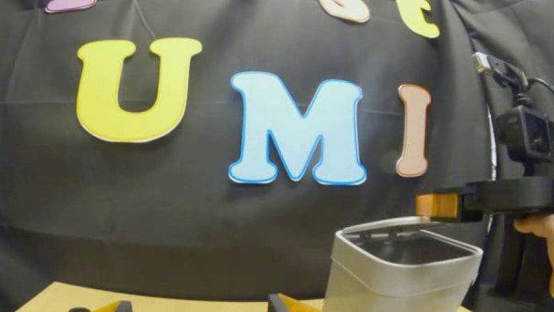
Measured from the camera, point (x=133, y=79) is 64.2 cm away.
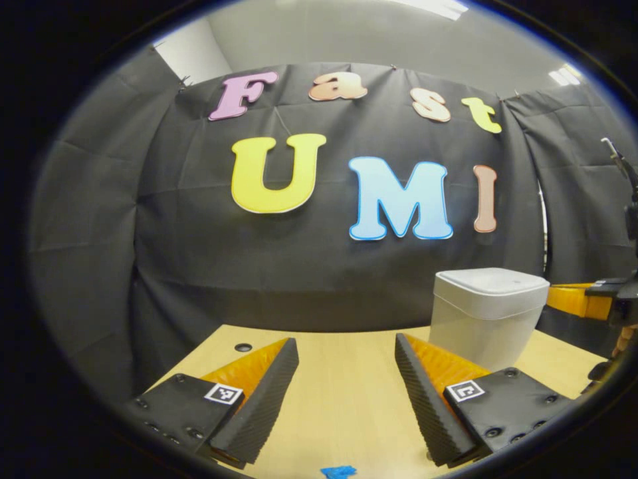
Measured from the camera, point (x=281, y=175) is 66.6 cm away.
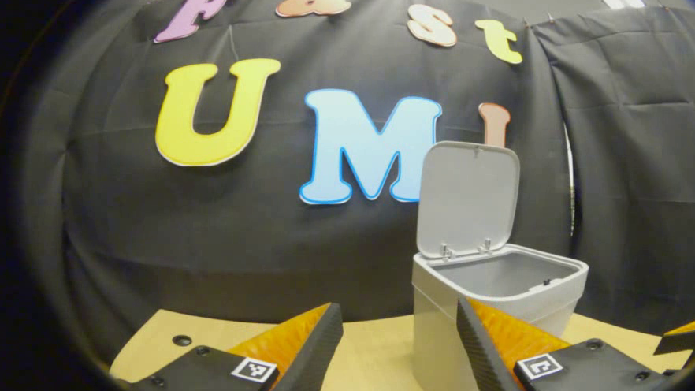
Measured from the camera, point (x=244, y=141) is 56.7 cm away.
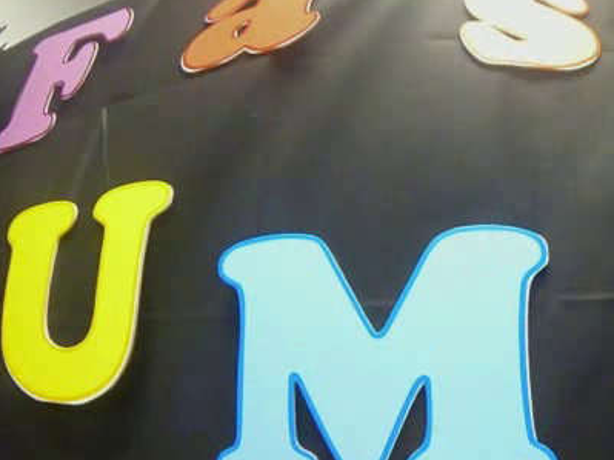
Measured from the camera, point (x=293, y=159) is 57.5 cm away.
